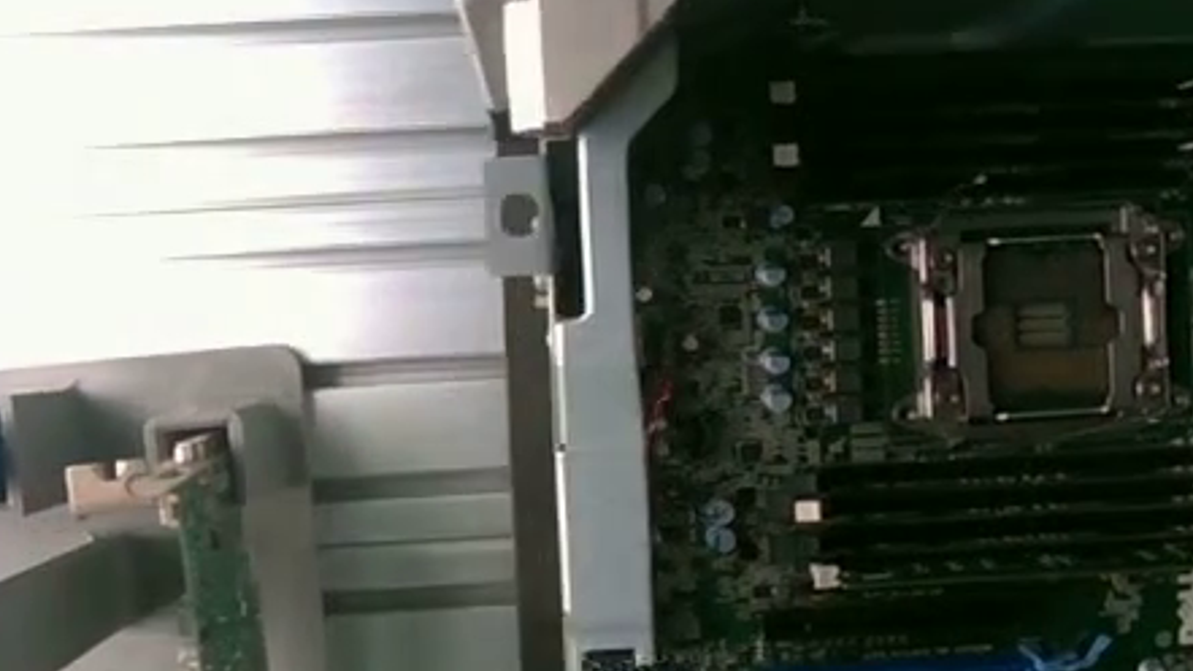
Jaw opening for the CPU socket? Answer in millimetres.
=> 85
